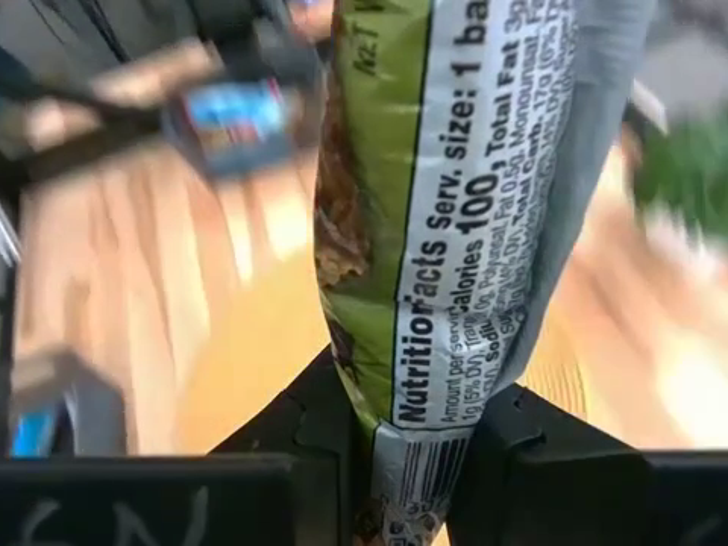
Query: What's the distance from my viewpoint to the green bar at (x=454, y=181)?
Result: Along the camera's viewing axis, the green bar at (x=454, y=181) is 5.3 centimetres out.
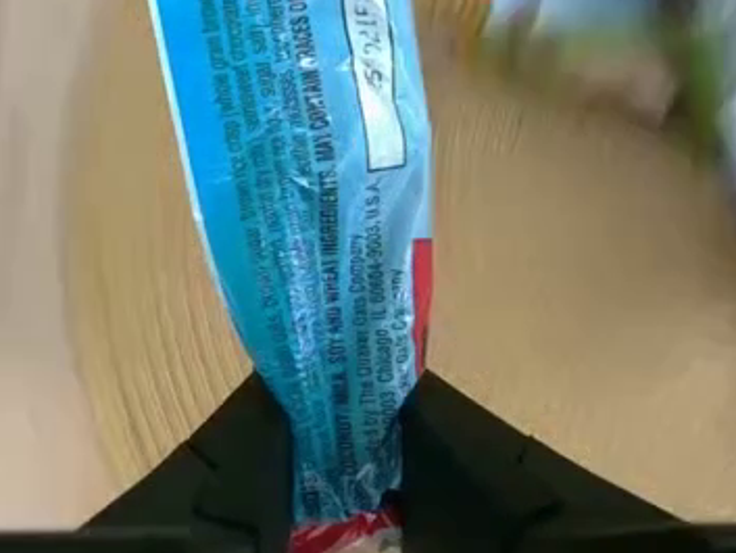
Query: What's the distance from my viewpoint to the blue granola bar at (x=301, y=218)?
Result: Along the camera's viewing axis, the blue granola bar at (x=301, y=218) is 8.2 centimetres out.
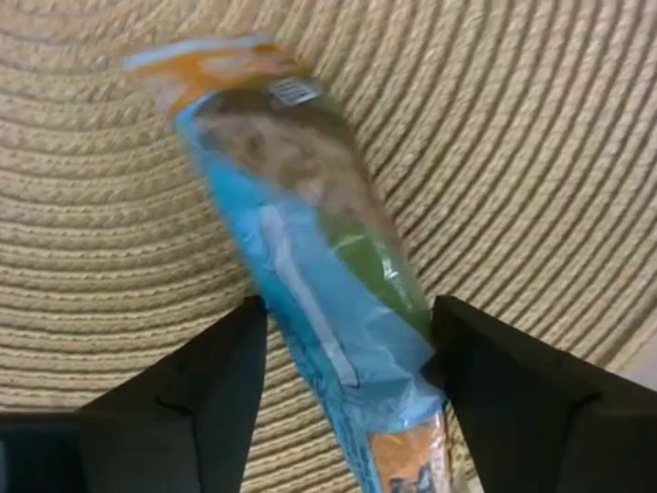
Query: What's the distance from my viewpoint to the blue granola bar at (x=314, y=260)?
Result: Along the camera's viewing axis, the blue granola bar at (x=314, y=260) is 8.6 centimetres out.
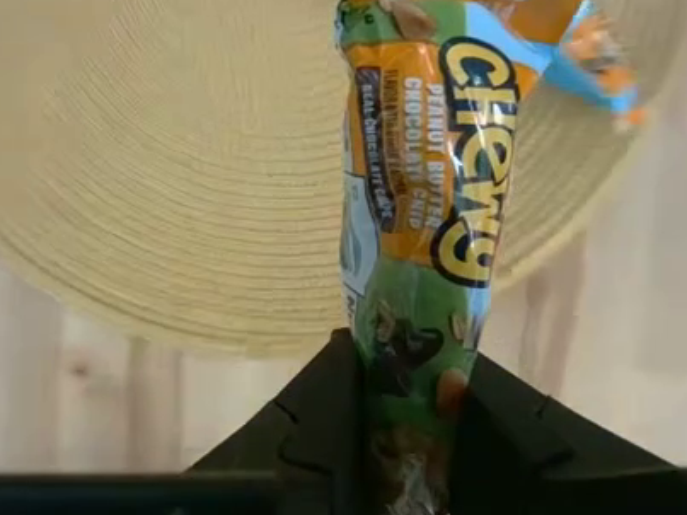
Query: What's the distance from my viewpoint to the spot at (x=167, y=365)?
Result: Along the camera's viewing axis, the spot at (x=167, y=365) is 25.3 centimetres out.
